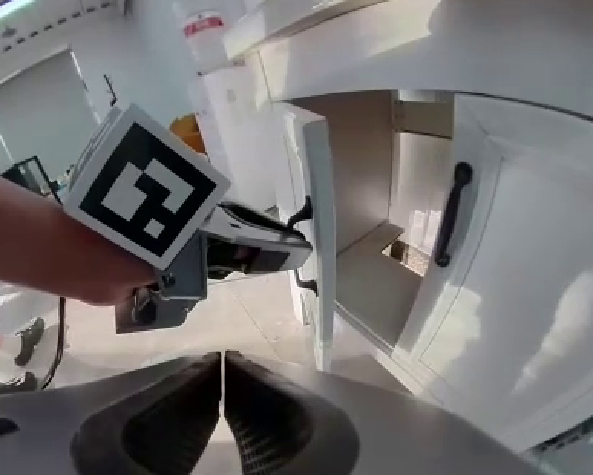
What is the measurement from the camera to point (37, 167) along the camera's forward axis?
1821mm

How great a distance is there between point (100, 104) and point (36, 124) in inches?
47.20

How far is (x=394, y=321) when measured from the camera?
520 millimetres

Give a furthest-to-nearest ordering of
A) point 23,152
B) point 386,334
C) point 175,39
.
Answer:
point 23,152, point 175,39, point 386,334

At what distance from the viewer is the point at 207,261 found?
0.152 m

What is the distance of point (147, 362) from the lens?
26.95 inches

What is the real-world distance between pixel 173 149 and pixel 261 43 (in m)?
0.317

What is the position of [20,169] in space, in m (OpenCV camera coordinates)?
(-3.487, -0.938, 1.577)

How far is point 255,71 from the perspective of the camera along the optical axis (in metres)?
0.363

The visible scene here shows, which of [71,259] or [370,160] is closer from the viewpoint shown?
[71,259]

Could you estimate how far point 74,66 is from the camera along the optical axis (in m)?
2.026

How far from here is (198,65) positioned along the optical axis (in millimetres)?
989

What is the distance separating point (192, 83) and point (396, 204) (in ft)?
3.817

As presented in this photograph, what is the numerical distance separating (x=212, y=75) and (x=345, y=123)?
0.845m

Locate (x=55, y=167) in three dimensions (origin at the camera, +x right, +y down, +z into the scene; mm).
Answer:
(-3838, -1200, 2385)

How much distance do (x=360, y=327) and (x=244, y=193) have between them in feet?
3.341

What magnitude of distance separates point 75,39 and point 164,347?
15.177ft

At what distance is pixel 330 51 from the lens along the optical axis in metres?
0.251

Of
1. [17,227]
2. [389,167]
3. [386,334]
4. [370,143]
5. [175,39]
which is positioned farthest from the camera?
[175,39]

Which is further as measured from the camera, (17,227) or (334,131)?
(334,131)

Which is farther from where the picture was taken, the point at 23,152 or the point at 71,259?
the point at 23,152

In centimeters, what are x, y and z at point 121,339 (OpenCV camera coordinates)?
(-71.5, 45.3, 75.3)

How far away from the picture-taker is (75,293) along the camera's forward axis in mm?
102
